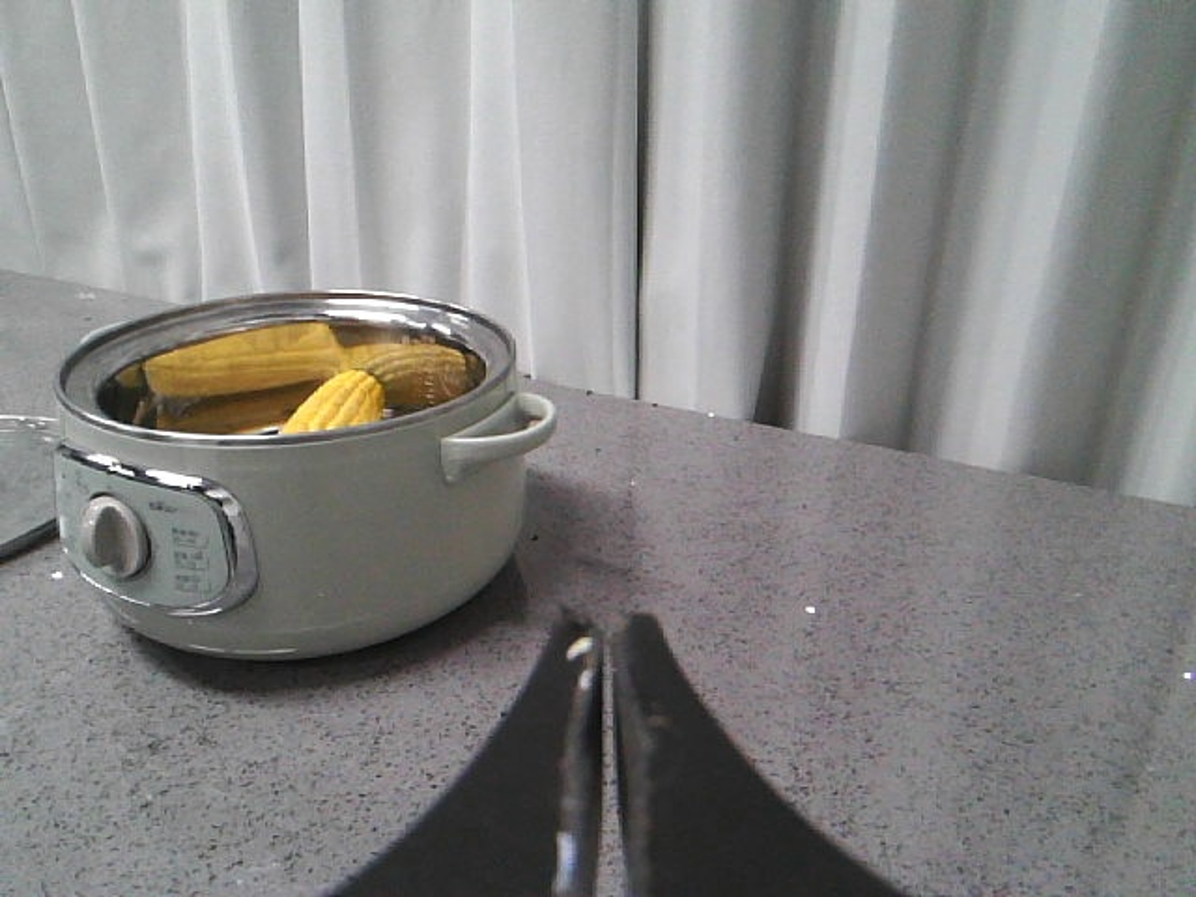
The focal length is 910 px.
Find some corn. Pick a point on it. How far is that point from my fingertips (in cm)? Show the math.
Where the fingertips would meet: pixel (610, 677), depth: about 11.7 cm
Corn: pixel (284, 354), depth: about 60.8 cm
Forward = object depth - fingertip depth = 60.8 - 11.7 = 49.1 cm
Right of the fingertips: about -21.3 cm
Down from the fingertips: about -8.1 cm
Total distance = sqrt(forward^2 + right^2 + down^2) = sqrt(49.1^2 + (-21.3)^2 + (-8.1)^2) = 54.1 cm
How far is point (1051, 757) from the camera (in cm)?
42.4
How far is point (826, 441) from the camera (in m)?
0.742
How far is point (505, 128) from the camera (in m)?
0.790
